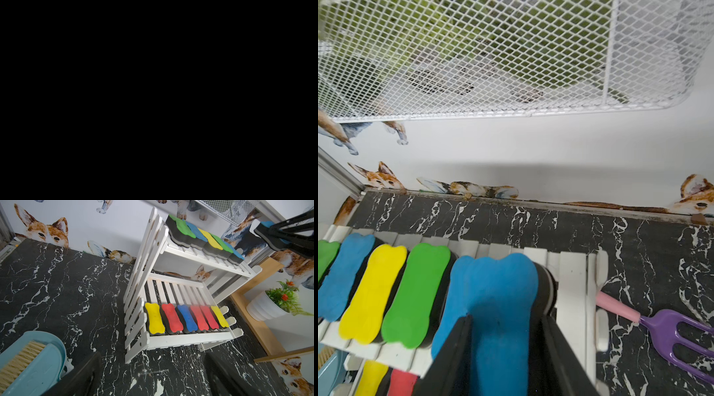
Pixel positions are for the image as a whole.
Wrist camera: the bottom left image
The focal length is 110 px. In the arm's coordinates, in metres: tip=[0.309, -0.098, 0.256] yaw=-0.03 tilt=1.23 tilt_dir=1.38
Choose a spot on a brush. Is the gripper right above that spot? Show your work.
Brush: pixel (34, 361)
Spot straight below the gripper: (112, 384)
Offset right in the image ≈ -0.167 m
Offset up in the image ≈ 0.031 m
Image right, in the arm's axes = (cos(yaw), sin(yaw)) = (cos(-0.03), sin(-0.03)) = (1.000, -0.030)
Image up, in the arm's axes = (-sin(yaw), cos(yaw)) = (0.030, 1.000)
Move = offset right × image right + offset up × image up = -0.167 × (1.000, -0.030) + 0.031 × (0.030, 1.000) = (-0.166, 0.036) m
New position = tip + move = (0.309, -0.098) + (-0.166, 0.036) = (0.143, -0.062) m
Distance to move = √((-0.166)² + 0.036²) = 0.170 m
Lined up (within 0.02 m)? 0.170 ≥ 0.02, so no
